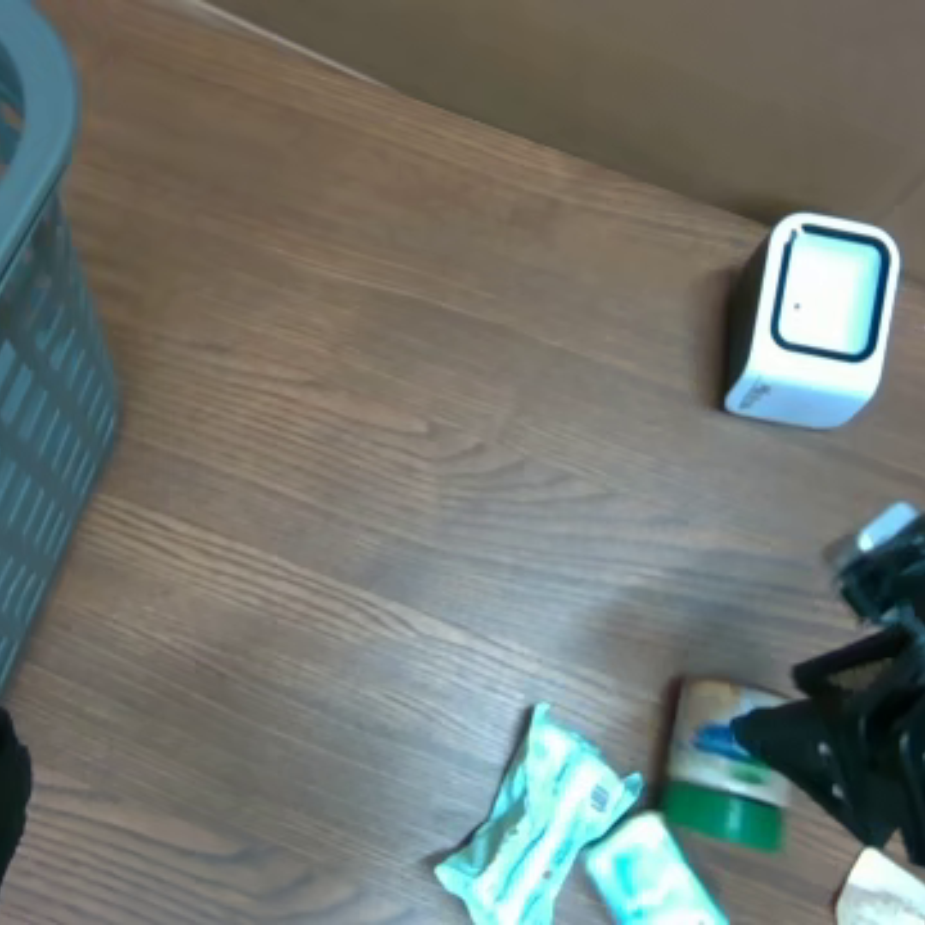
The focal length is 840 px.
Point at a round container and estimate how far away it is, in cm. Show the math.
Pixel: (731, 792)
Opposite edges: (720, 839), (742, 686)
Apparent size = sqrt((742 - 720)**2 + (839 - 686)**2) = 155 px
True size ~ 9.0 cm
Depth = focal length * true size / apparent size = 840 * 9.0 / 155 = 48.8 cm
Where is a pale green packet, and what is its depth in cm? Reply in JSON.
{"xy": [563, 800], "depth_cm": 47.6}
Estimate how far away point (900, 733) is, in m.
0.33
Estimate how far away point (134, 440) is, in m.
0.55
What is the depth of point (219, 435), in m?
0.55
